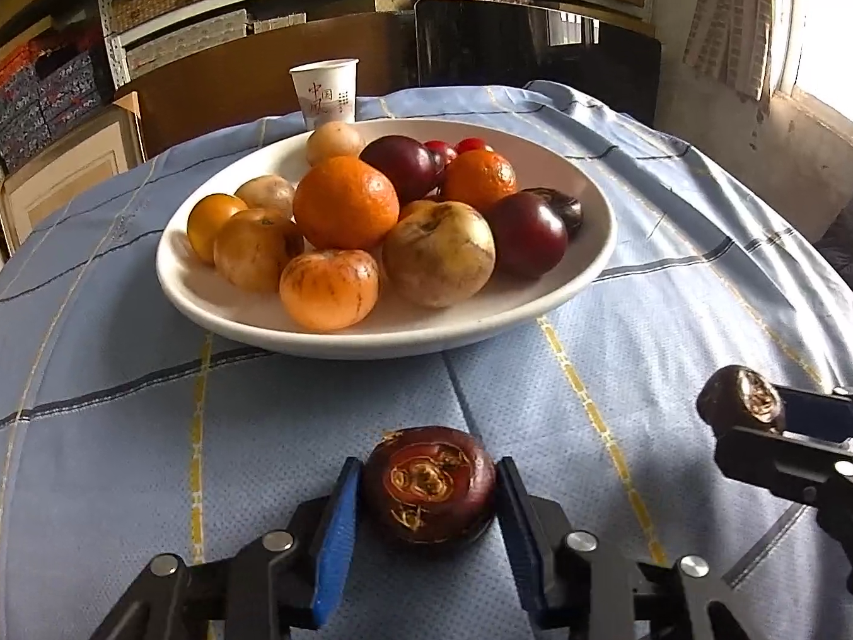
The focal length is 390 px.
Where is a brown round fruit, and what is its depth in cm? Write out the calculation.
Position in the image: (428, 480)
Endpoints: (362, 485), (494, 485)
Span in pixels = 494 − 362 = 132 px
Physical span ≈ 3.8 cm
Distance from the camera = focal length × physical span / span in pixels = 390 × 3.8 / 132 = 11.2 cm
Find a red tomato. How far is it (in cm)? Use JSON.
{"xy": [470, 141], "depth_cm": 23.7}
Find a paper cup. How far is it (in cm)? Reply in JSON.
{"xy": [326, 84], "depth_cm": 29.8}
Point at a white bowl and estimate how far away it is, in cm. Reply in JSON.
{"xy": [179, 272], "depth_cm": 15.6}
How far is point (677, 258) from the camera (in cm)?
21.5
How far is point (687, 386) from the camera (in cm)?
15.4
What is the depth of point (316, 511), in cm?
9.3
